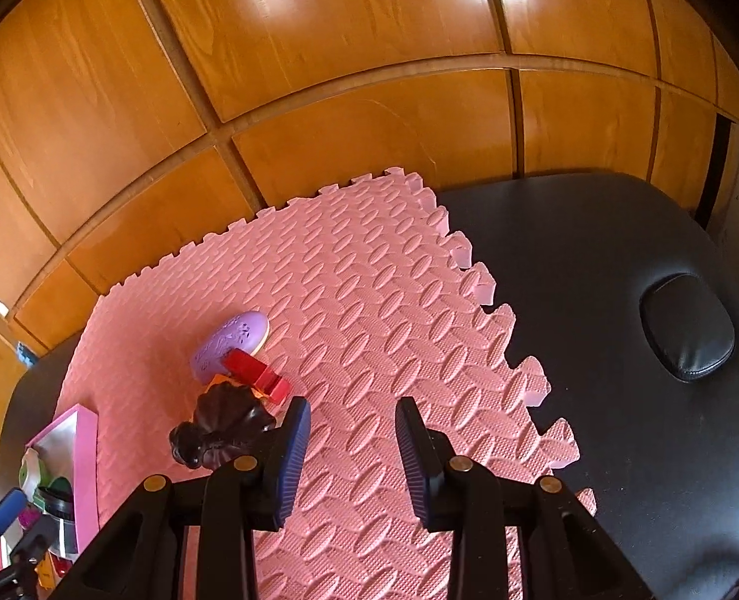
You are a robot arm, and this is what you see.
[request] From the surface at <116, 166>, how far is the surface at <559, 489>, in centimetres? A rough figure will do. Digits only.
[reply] 52
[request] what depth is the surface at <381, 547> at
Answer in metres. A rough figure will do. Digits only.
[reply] 0.12
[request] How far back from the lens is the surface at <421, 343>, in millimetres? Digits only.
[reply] 207
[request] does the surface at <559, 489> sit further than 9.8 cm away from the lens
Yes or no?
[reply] No
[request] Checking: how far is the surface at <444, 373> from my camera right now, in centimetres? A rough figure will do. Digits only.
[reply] 19
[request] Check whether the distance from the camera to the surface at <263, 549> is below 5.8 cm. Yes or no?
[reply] No
